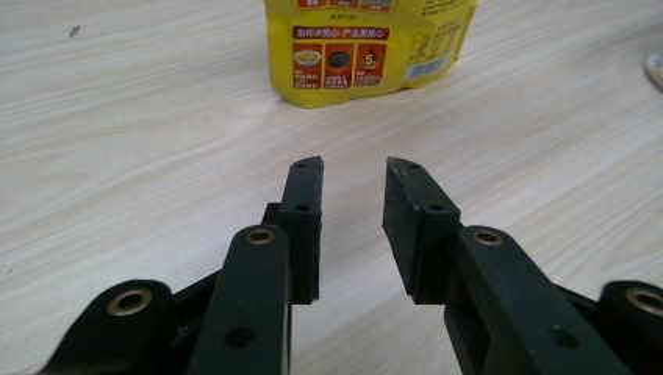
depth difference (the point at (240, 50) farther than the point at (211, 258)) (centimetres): 9.0
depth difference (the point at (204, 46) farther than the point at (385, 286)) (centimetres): 9.4
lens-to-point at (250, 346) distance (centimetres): 4.9
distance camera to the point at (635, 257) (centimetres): 16.9
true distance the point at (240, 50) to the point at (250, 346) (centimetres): 23.9
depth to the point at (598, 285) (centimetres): 15.9
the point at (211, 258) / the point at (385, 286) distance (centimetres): 8.1
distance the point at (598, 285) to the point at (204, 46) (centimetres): 28.0
